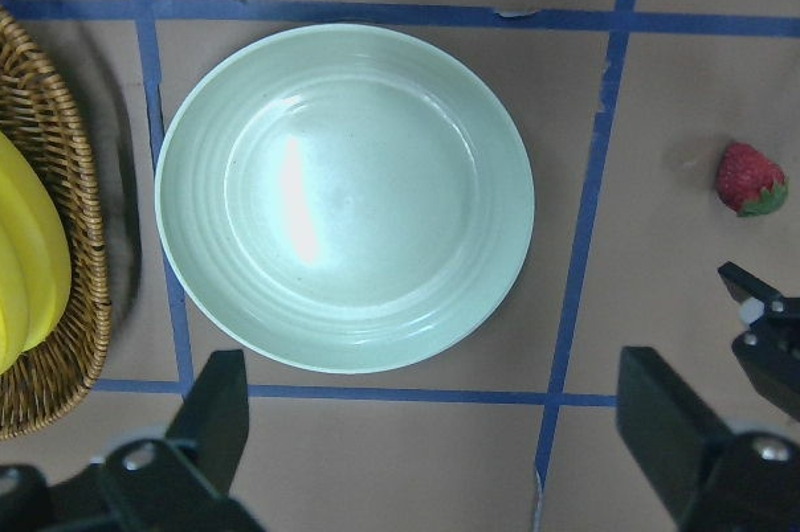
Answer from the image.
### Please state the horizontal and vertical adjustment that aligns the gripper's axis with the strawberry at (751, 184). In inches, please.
The gripper should go 6.7 in right and 0.8 in up.

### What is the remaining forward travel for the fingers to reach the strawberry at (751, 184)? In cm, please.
16.5 cm.

